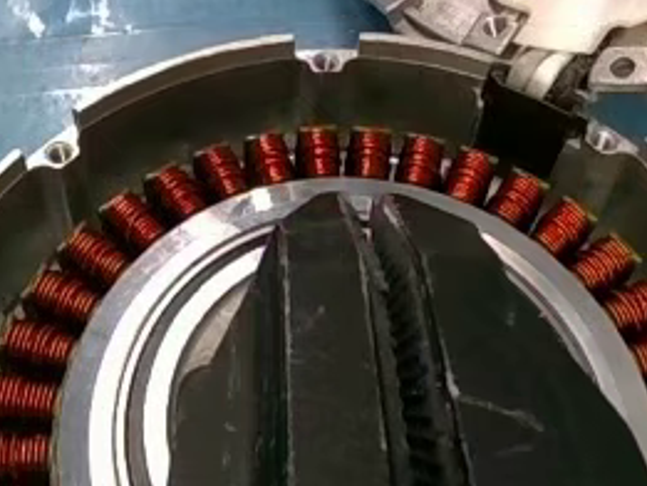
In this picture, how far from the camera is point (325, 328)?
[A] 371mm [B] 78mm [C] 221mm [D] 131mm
[B] 78mm

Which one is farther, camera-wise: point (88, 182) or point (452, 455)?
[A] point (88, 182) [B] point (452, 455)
[A] point (88, 182)

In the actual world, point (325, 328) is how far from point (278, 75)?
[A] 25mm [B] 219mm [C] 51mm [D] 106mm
[C] 51mm

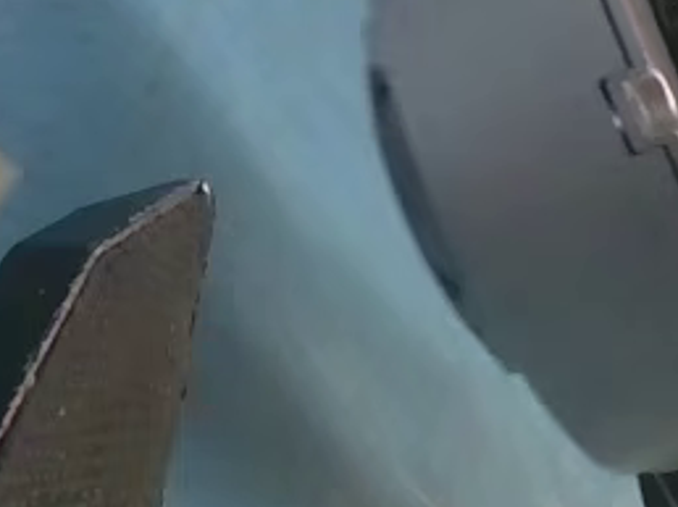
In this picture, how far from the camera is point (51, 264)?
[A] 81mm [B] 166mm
[A] 81mm

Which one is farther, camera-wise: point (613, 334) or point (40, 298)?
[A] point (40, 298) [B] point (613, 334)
[B] point (613, 334)

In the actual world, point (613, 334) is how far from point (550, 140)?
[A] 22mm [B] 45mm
[A] 22mm

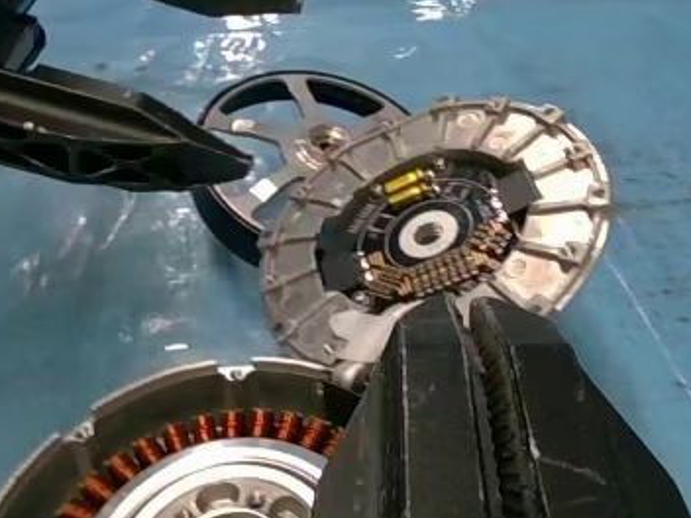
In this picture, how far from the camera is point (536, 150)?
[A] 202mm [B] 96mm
[A] 202mm

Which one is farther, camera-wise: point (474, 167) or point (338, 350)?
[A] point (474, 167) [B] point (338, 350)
[A] point (474, 167)

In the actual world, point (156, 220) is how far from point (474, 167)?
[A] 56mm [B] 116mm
[B] 116mm

